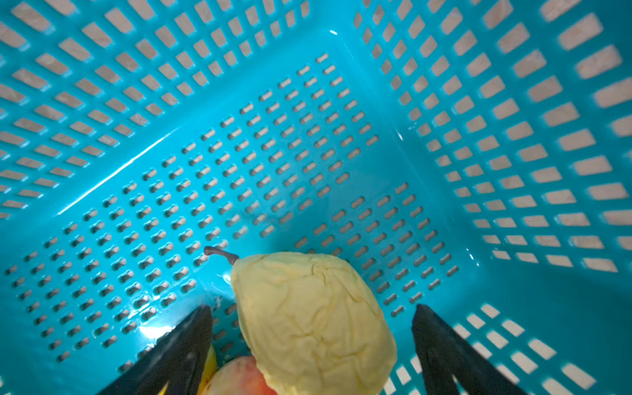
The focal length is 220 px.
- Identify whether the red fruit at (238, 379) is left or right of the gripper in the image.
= left
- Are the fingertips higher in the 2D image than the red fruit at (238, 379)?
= yes
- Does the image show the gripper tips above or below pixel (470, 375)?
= above
